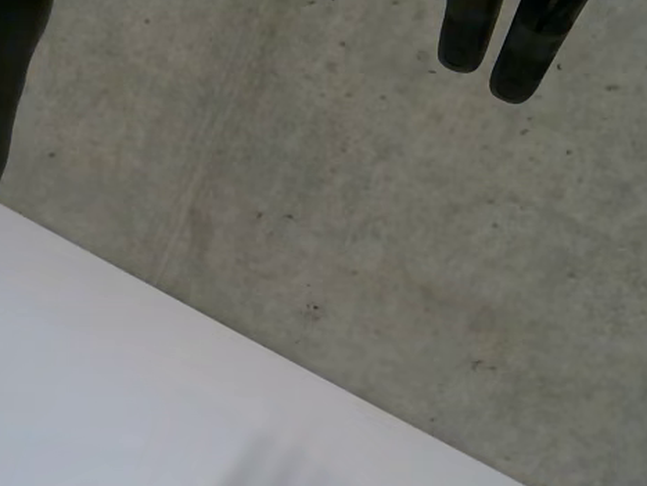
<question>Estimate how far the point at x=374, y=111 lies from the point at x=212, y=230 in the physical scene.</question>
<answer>about 25.2 cm</answer>
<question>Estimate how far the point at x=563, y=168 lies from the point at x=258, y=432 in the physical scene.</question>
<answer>about 42.2 cm</answer>
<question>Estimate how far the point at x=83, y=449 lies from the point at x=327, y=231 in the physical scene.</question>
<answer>about 36.1 cm</answer>
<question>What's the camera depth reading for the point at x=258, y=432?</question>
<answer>about 52.6 cm</answer>
